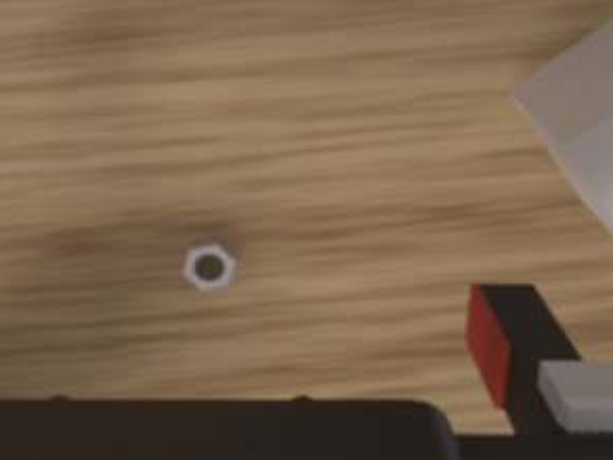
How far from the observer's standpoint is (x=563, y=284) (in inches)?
9.67

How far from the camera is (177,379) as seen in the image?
0.25 meters

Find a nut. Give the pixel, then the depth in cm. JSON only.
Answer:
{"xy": [202, 274], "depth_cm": 23.1}

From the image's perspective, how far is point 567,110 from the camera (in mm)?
192

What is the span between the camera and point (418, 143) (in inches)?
8.74
